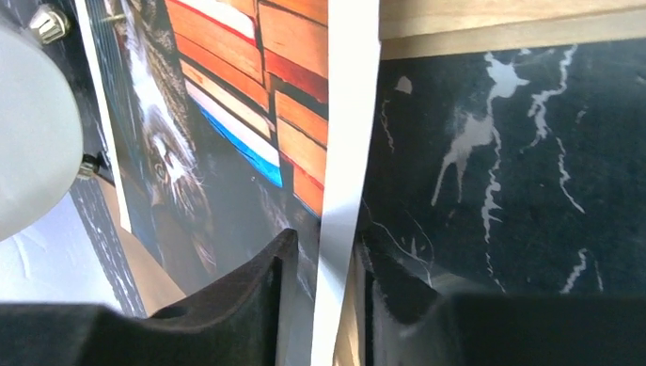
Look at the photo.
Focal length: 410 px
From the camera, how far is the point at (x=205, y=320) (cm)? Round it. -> 7 centimetres.
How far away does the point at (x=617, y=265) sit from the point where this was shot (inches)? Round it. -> 4 inches.
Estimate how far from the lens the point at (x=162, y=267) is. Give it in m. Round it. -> 0.39 metres.
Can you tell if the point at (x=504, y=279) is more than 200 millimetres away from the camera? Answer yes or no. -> No.
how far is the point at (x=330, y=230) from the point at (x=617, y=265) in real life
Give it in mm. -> 88 millimetres.
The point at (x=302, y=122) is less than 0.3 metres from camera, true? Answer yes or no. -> Yes.
